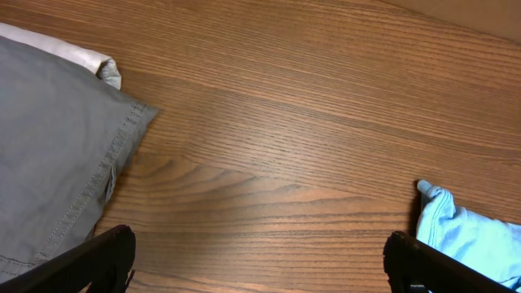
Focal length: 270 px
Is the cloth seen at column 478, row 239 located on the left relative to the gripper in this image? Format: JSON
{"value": false}
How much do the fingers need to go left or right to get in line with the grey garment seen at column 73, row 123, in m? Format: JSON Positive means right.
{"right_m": -0.15}
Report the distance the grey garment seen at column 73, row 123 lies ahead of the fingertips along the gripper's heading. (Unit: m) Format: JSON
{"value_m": 0.13}
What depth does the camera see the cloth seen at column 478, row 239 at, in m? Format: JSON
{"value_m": 0.31}
